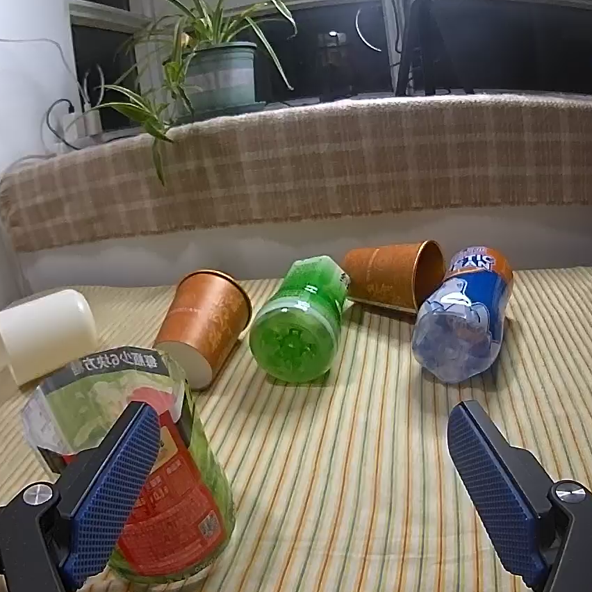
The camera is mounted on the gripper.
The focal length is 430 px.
In which direction, right or left, would the white cup located at (51, 331) travel across the frame if it were brought toward the middle? Right.
Which word wrongly describes where the green bottle located at (294, 331) is relative to the white cup located at (51, 331), right or left? Left.
